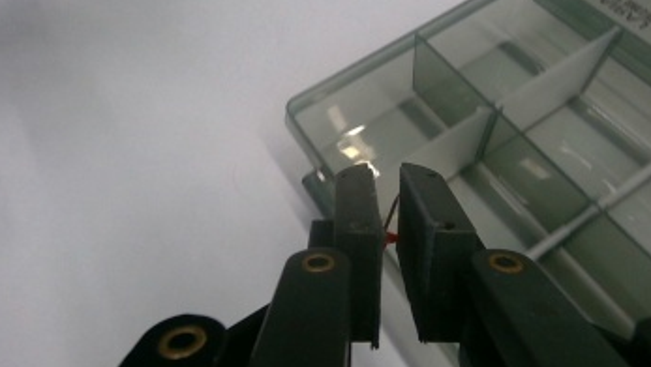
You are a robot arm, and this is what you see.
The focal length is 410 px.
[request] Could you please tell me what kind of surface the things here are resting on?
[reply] They are resting on a plain, whitish surface.
[request] i need the depth for the spot at pixel x=167, y=281
[millimetres] Leave out the unit.
[reply] 180
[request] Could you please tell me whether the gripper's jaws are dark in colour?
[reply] Yes, they are black.
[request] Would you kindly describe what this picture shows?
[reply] A black two-jawed gripper is positioned over a translucent plastic box divided into compartments, with a small red item visible between its jaws.
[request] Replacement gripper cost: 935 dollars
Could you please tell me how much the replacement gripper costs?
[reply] 935 dollars
